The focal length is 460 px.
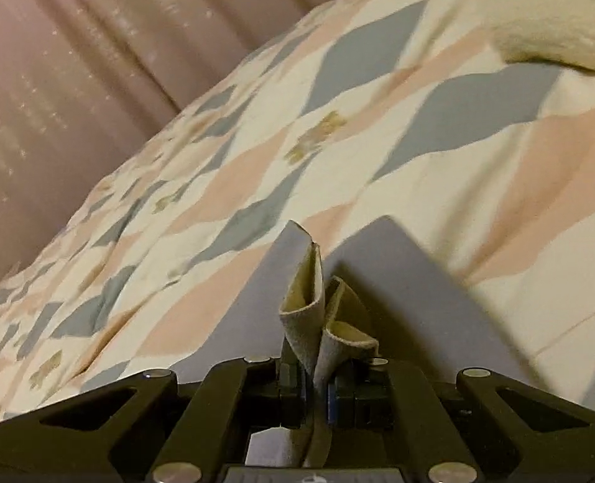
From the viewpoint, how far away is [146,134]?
1834 millimetres

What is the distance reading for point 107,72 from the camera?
5.565ft

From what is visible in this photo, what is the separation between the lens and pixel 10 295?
1.138 m

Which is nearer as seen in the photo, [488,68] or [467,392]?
[467,392]

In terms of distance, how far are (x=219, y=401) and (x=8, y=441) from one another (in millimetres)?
40

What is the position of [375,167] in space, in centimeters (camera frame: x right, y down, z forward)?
(6.0, -5.8, 35.6)

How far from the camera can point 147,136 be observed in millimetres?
1837

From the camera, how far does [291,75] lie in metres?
0.630

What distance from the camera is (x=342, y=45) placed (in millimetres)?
576

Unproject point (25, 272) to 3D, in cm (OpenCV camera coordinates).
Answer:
(-82.5, 9.4, 123.5)

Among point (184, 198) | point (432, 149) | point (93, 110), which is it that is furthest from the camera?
point (93, 110)

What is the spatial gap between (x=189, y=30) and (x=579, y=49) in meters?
1.728

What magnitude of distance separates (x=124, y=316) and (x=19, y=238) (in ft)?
5.764

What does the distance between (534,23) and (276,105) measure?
388 millimetres

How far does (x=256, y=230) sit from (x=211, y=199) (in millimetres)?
164

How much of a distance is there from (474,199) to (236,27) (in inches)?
67.89

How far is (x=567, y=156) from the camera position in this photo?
237 millimetres

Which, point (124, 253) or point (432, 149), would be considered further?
point (124, 253)

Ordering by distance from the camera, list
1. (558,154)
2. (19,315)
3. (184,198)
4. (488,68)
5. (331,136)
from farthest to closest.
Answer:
(19,315) → (184,198) → (331,136) → (488,68) → (558,154)

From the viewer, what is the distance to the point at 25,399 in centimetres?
53.4

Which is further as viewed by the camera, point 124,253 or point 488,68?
point 124,253

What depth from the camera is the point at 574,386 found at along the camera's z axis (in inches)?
5.05

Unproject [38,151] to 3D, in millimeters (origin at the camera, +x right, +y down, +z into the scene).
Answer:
(-1120, -385, 1763)
